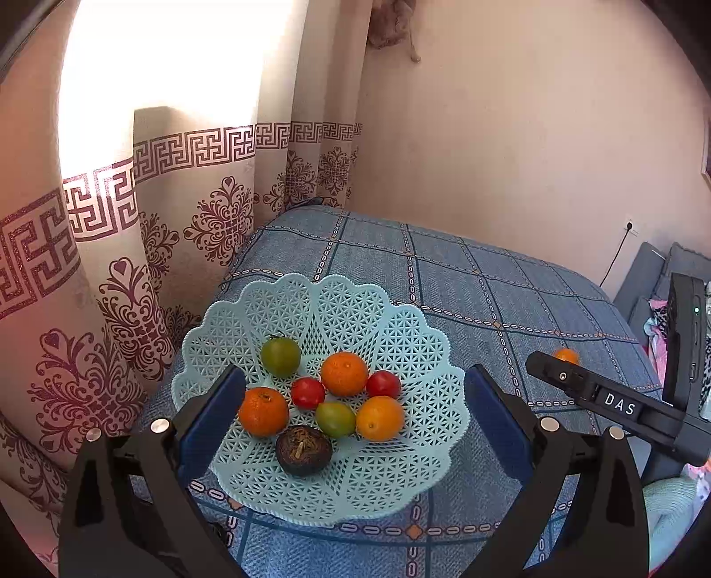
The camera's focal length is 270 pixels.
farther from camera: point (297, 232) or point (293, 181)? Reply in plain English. Point (293, 181) is deeper.
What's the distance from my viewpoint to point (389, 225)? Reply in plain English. That's 55 centimetres.
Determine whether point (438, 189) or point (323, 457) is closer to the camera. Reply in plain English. Pretty sure it's point (323, 457).
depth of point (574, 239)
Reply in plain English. Looks like 103 centimetres.
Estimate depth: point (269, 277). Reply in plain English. About 33 centimetres.
